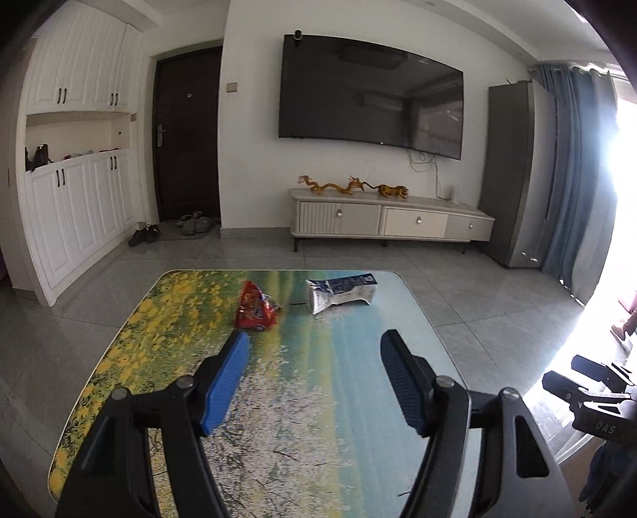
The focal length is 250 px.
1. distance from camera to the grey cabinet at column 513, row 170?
145 centimeters.
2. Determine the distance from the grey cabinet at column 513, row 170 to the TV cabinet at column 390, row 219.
~127 centimeters
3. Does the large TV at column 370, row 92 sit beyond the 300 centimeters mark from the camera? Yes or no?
No
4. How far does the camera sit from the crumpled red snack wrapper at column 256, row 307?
38 centimeters from the camera.
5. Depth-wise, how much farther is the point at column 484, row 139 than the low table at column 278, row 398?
My estimate is 143 centimeters.
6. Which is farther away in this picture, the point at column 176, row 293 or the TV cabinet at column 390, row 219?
The farther one is the TV cabinet at column 390, row 219.
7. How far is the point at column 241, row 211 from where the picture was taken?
189 centimeters.
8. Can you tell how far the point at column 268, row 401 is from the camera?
About 27 centimeters.
